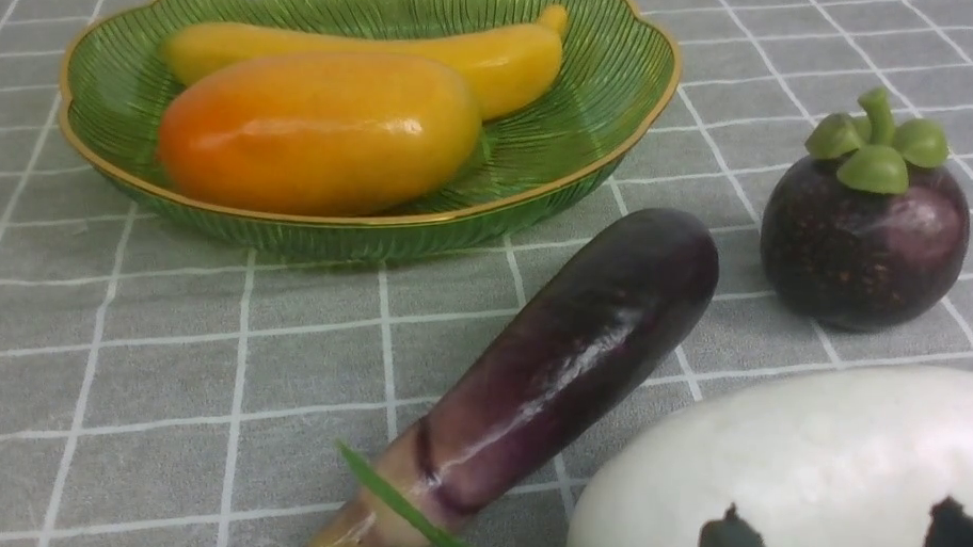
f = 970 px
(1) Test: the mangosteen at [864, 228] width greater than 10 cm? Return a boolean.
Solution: false
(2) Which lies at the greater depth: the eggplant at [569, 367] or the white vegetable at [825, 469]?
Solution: eggplant
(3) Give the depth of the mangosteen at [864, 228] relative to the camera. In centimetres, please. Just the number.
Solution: 29.6
